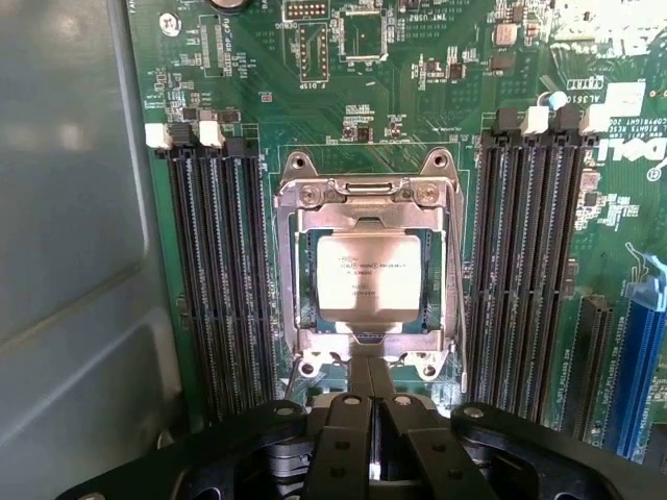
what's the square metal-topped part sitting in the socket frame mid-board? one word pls CPU
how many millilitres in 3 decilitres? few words 300 millilitres
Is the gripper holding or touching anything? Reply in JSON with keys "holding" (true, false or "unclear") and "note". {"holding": "unclear", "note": "jaw tips are at the lower edge of the CPU socket frame, can't tell if they're in contact"}
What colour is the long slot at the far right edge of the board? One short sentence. The long slot at the far right is blue.
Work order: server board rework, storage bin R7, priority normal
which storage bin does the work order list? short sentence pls The work order lists storage bin R7.
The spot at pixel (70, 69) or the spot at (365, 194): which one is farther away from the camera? the spot at (365, 194)
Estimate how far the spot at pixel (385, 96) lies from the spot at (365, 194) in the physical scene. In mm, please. Around 38 millimeters, point to point.
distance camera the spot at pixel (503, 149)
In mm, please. Depth: 153 millimeters.
